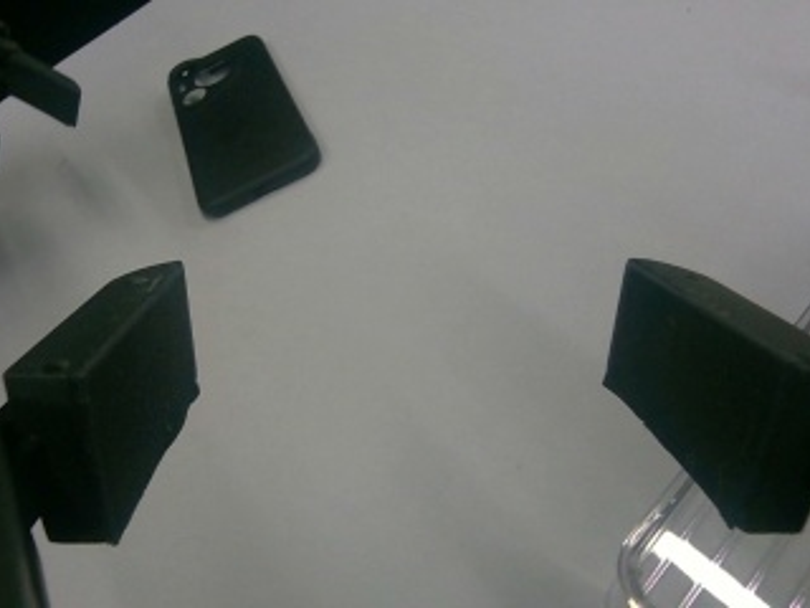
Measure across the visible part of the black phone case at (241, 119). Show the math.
Actual span ≈ 7.5 cm
Edges: (186, 147), (290, 95)
Span in pixels = √((290 - 186)² + (147 - 95)²) = 116 px
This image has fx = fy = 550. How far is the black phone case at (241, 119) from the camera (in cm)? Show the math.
Distance = focal length × actual span / span in pixels = 550 × 7.5 / 116 = 35.6 cm
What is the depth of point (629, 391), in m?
0.097
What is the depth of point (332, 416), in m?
0.230
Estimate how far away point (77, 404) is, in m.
0.066
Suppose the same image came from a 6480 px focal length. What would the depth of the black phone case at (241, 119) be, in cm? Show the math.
Distance = focal length × actual span / span in pixels = 6480 × 7.5 / 116 = 419.0 cm
